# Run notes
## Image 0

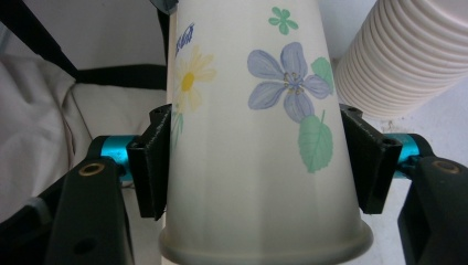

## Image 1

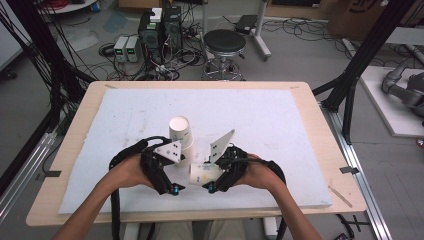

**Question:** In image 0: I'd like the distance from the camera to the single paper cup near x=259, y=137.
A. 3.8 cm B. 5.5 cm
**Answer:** B

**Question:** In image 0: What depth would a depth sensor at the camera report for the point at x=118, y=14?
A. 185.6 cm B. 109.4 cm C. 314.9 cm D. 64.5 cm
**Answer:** B

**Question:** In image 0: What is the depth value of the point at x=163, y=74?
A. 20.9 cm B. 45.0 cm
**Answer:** B

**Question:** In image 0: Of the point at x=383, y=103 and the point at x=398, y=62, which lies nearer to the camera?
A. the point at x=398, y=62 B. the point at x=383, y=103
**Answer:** A

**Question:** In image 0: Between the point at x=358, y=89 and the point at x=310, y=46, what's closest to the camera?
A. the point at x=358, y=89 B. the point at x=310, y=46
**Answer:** B

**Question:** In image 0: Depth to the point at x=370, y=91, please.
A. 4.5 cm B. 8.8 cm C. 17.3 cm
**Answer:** C

